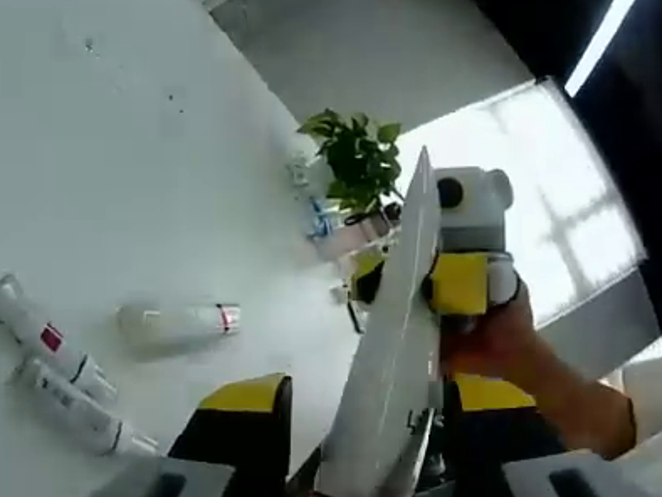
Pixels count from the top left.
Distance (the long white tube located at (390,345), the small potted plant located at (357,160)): 97.0 centimetres.
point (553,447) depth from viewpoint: 6.2 centimetres.
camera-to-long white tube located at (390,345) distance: 11.5 centimetres.
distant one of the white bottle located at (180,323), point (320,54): Point (320,54).
